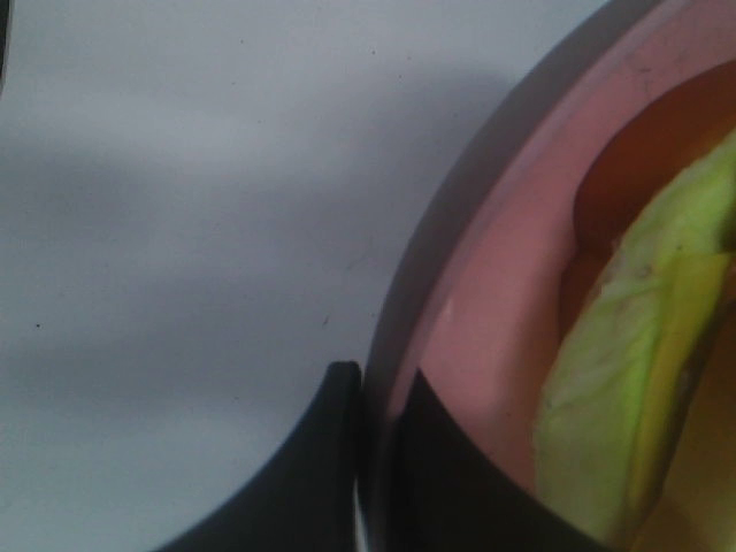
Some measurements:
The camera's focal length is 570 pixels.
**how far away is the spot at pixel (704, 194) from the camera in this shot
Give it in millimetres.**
Its depth is about 106 millimetres.

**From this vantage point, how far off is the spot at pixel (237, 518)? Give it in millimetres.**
65 millimetres or so.

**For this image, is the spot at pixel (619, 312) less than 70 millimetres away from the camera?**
Nope

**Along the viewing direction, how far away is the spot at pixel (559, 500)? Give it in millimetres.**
It's about 123 millimetres away.

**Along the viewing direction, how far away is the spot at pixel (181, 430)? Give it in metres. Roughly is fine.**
0.26 metres, roughly.

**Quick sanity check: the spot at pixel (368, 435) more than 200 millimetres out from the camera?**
Nope

